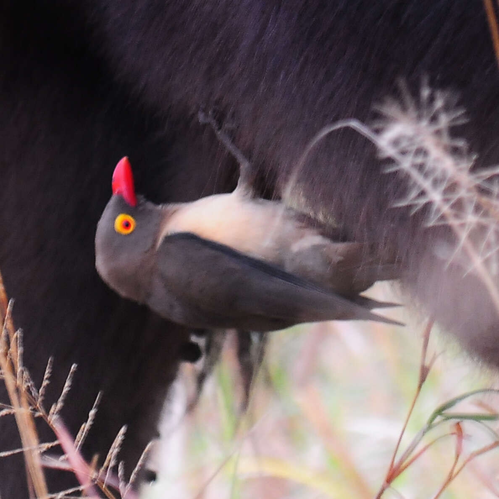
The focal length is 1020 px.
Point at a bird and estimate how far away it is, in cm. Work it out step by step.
Location: (224, 261)
Edges: (97, 231), (392, 304)
Span in pixels = sqrt((392 - 97)^2 + (304 - 231)^2) = 304 px
Actual span ≈ 14.8 cm
Depth = focal length * actual span / span in pixels = 1020 * 14.8 / 304 = 49.7 cm
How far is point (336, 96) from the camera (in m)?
0.438
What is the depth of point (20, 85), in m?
0.509
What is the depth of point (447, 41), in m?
0.409
